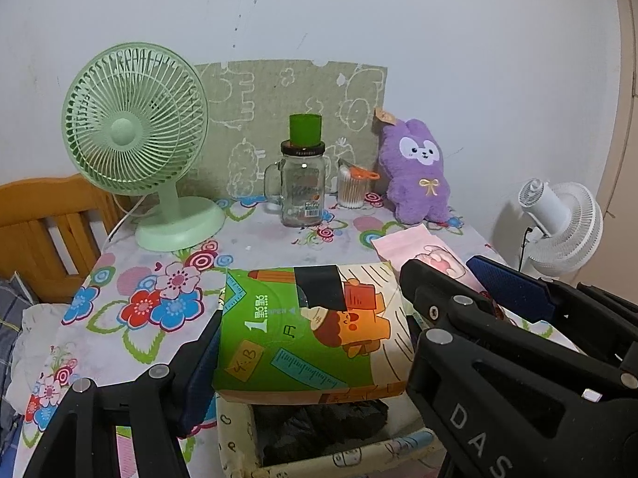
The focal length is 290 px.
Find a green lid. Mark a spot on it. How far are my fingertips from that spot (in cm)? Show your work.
Where the fingertips would meet: pixel (312, 315), depth ≈ 13.1 cm
Green lid: pixel (305, 127), depth ≈ 41.6 cm
Forward = object depth - fingertip depth = 41.6 - 13.1 = 28.5 cm
Right of the fingertips ≈ -1.1 cm
Down from the fingertips ≈ -21.0 cm
Straight-line distance = √(forward² + right² + down²) = √(28.5² + (-1.1)² + (-21.0)²) = 35.4 cm
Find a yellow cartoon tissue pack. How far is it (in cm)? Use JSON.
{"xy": [305, 334], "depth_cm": 9.4}
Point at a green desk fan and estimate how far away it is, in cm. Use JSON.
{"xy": [135, 121], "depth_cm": 27.3}
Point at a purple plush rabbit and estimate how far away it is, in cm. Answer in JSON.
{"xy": [411, 160], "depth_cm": 50.1}
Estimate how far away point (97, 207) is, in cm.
49.6
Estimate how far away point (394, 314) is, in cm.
10.2
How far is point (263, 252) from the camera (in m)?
0.433
